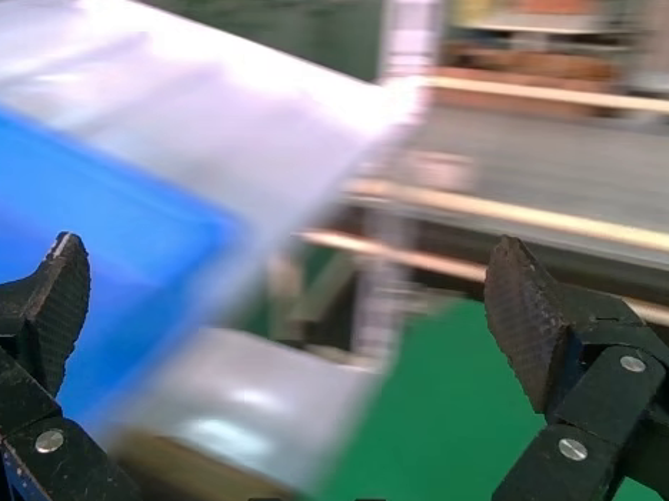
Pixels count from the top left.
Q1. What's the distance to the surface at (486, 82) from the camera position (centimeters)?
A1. Roughly 144.0cm from the viewpoint.

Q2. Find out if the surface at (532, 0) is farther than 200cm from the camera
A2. yes

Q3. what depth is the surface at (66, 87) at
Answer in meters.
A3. Looks like 0.599m.

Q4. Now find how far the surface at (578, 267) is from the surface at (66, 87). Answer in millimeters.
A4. Close to 752mm.

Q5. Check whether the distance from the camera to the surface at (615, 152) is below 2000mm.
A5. yes

